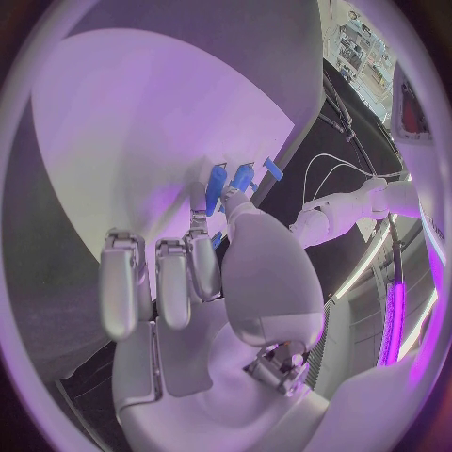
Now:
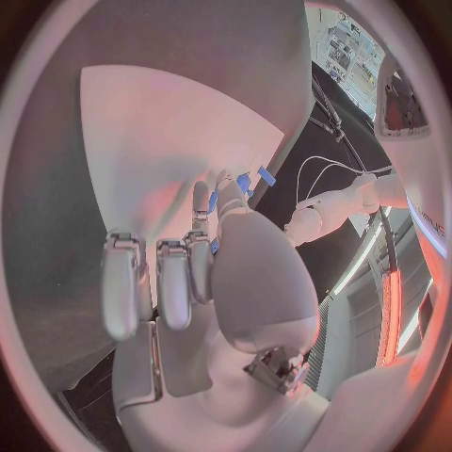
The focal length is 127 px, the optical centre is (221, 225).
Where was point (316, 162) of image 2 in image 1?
[326, 160]
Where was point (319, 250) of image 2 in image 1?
[324, 252]
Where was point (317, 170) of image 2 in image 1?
[326, 169]
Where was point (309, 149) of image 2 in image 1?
[318, 147]
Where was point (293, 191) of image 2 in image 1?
[299, 191]
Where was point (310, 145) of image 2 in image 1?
[319, 143]
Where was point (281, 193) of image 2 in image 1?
[287, 191]
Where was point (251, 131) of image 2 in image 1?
[258, 113]
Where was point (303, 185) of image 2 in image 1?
[311, 184]
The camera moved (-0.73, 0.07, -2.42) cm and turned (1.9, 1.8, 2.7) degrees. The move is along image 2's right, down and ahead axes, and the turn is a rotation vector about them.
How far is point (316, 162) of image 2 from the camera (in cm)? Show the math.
Match in image 1: (326, 160)
Lens distortion: too large to triangulate
Estimated depth ≈ 59.7 cm
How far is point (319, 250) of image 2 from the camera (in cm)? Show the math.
Match in image 1: (324, 252)
Lens distortion: too large to triangulate
Estimated depth ≈ 87.3 cm
